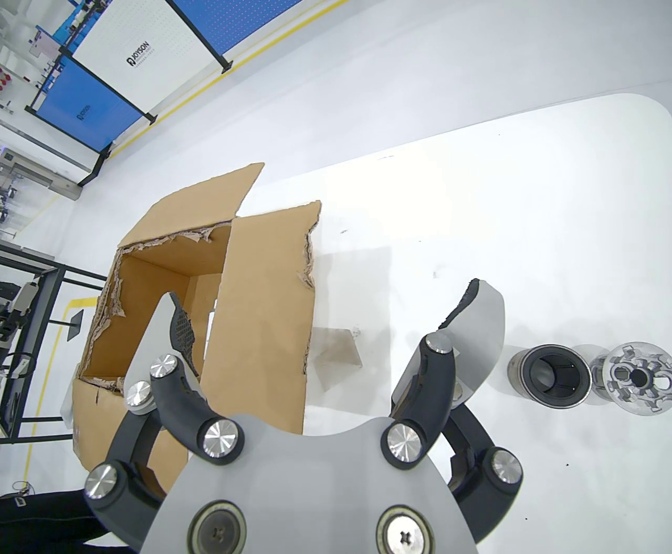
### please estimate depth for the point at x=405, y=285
345 mm

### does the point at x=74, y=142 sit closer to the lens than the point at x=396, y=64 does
no

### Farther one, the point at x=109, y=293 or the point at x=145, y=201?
the point at x=145, y=201

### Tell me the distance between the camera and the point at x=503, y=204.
317 mm

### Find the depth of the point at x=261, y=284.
256 mm

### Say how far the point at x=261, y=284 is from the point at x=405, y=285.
195 mm

